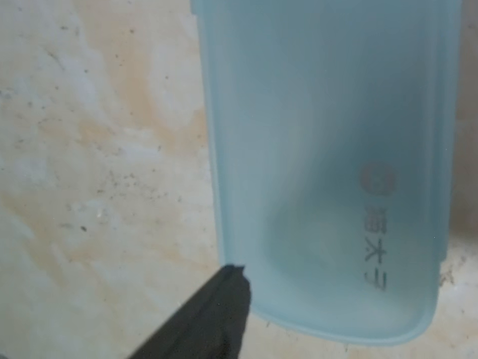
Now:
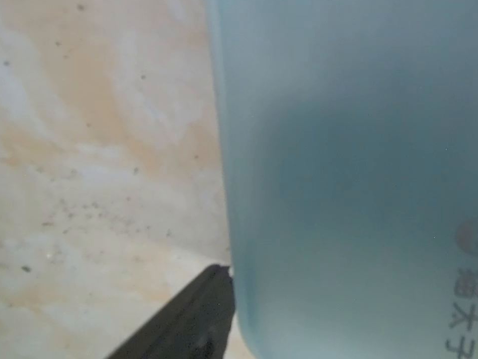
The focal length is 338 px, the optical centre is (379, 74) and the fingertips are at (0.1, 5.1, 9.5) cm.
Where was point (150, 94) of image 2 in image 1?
[170, 90]
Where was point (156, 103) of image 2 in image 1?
[174, 96]
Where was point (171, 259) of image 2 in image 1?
[180, 221]
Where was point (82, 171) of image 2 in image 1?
[125, 149]
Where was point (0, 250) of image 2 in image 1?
[68, 213]
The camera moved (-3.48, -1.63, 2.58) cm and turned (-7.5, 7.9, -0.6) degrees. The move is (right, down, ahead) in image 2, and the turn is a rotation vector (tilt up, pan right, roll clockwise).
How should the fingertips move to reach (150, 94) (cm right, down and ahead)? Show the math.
Same point in image 1: (170, 90)
Lens distortion: small
With the camera's turn undone = (170, 90) rotated by (7.5, -7.9, 0.6) degrees = (98, 42)
Disparity in x = 98 - 150 = -52 px
Pixels from centre = 98 - 379 = -281 px
Depth = (focal length × move right - pixels from centre × move ahead) / disparity = (338 × (-3.48) - (-281) × 2.58) / (-52) = (-1176.24 - (-724.98)) / (-52) = -451.26 / (-52) = 8.7 cm
Right of the camera = (x - centre x) × depth / focal length = (150 - 379) × 8.7 / 338 = -5.9 cm
Down from the camera = (y - centre y) × depth / focal length = (94 - 74) × 8.7 / 338 = 0.5 cm
Offset = (right, down, depth) - fingertips = (-5.9, 0.5, 8.7) - (0.1, 5.1, 9.5) = (-6.0, -4.6, -0.8) cm
Is that point where the fingertips would close? no
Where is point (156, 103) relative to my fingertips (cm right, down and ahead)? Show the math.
Same point in image 1: (174, 96)
Lens distortion: small
With the camera's turn undone = (174, 96) rotated by (7.5, -7.9, 0.6) degrees = (104, 49)
Disparity in y = 49 - 103 = -54 px
Pixels from centre = 49 - 74 = -25 px
Depth = (focal length × move down - pixels from centre × move ahead) / disparity = (338 × (-1.63) - (-25) × 2.58) / (-54) = (-550.94 - (-64.5)) / (-54) = -486.44 / (-54) = 9.0 cm
Right of the camera = (x - centre x) × depth / focal length = (156 - 379) × 9.0 / 338 = -5.9 cm
Down from the camera = (y - centre y) × depth / focal length = (103 - 74) × 9.0 / 338 = 0.8 cm
Offset = (right, down, depth) - fingertips = (-5.9, 0.8, 9.0) - (0.1, 5.1, 9.5) = (-6.0, -4.3, -0.5) cm
Is that point where the fingertips would close? no
